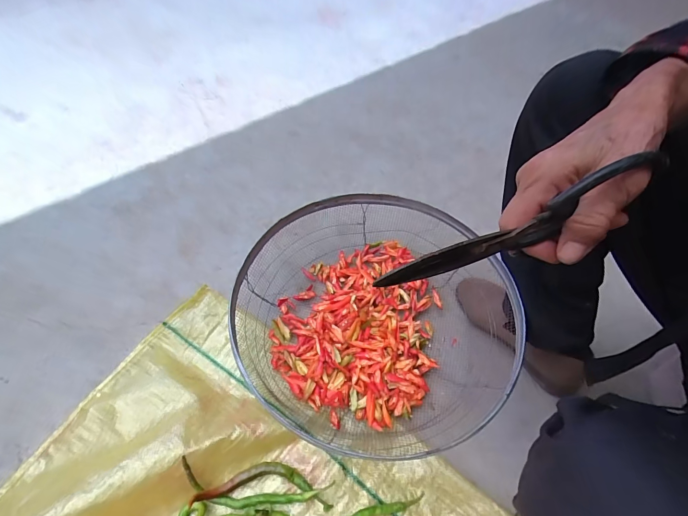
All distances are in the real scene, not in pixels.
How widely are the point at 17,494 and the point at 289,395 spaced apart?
369 millimetres

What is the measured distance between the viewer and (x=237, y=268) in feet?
2.288

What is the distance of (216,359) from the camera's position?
0.582 m

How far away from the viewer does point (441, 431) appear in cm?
49.0

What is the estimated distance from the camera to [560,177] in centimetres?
22.9

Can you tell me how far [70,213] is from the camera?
74.6 cm

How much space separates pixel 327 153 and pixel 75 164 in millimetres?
625

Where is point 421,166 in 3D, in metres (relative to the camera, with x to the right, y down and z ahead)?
(0.191, -0.227, 0.855)

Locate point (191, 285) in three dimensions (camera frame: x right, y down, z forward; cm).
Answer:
(-29.6, 5.3, 66.8)

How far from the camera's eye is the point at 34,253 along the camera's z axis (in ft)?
2.233

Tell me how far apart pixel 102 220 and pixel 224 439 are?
54.7cm

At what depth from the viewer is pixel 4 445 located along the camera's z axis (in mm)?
496

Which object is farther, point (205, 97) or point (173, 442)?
point (205, 97)

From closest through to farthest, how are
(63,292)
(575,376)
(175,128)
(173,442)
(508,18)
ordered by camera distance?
1. (173,442)
2. (575,376)
3. (63,292)
4. (175,128)
5. (508,18)

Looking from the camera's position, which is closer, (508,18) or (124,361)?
(124,361)

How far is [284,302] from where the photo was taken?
636mm

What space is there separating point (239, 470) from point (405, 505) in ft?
0.779

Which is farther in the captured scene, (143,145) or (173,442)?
(143,145)

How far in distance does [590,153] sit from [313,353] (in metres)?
0.470

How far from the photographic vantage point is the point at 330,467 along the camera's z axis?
19.65 inches

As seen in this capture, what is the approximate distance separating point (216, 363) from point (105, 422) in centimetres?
16.6

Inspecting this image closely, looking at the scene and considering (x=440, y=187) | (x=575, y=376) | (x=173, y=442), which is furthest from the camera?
(x=440, y=187)

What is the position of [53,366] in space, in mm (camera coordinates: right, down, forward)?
(-473, 177, 562)
